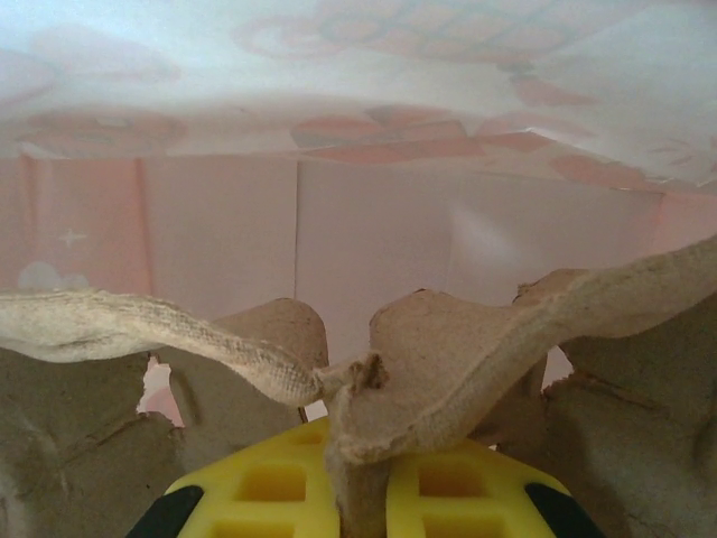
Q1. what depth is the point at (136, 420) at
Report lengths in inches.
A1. 4.3 in

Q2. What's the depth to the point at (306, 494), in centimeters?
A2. 6.2 cm

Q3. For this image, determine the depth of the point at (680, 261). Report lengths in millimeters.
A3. 66 mm

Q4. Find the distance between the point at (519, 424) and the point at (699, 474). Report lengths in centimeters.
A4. 3.3 cm

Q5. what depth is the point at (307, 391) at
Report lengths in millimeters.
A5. 67 mm

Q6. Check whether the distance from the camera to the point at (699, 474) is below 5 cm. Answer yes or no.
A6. No

